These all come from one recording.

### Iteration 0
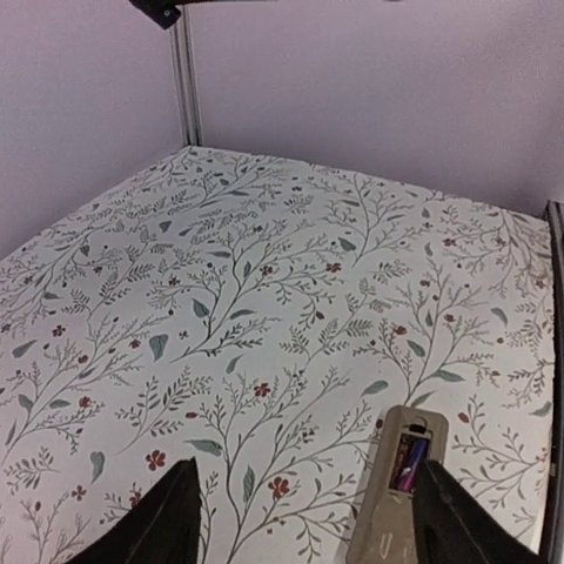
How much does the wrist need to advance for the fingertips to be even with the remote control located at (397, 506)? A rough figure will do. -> Around 8 centimeters.

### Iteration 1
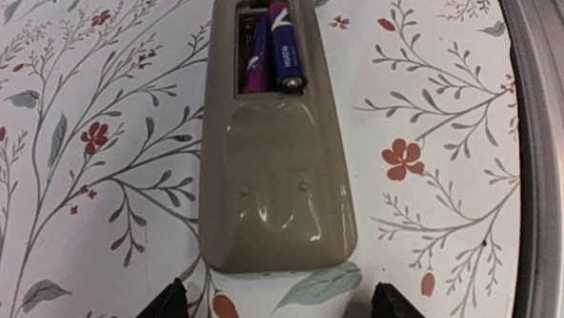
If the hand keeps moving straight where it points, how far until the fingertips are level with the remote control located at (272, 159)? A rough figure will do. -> Around 2 centimeters.
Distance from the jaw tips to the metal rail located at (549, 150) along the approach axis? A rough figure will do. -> Around 5 centimeters.
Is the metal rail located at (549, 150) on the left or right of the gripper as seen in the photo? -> Right.

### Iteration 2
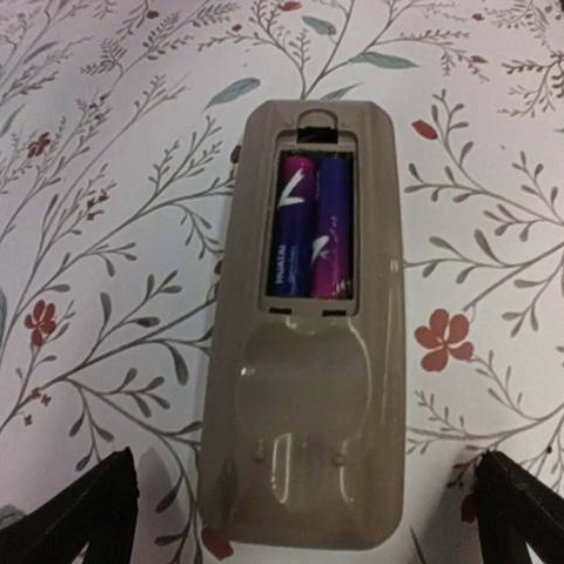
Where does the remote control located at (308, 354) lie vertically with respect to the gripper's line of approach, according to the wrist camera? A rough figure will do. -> 3 centimeters up.
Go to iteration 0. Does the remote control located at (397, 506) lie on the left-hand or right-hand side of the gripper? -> Right.
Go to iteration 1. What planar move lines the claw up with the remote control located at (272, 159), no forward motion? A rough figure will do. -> 0 centimeters left, then 4 centimeters up.
